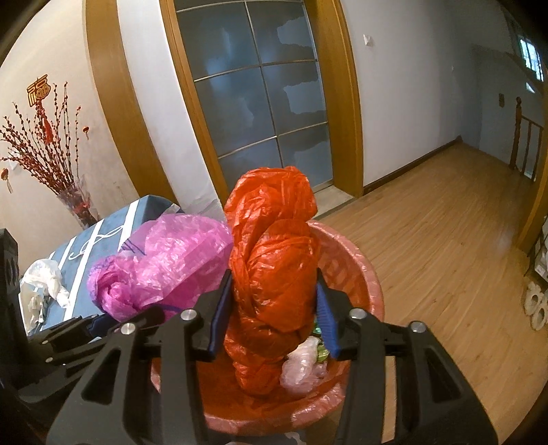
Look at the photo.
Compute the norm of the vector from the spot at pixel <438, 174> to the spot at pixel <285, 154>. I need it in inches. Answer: About 63.1 in
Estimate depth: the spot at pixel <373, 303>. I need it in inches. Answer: About 6.6 in
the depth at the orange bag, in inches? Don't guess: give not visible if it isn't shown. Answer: About 3.9 in
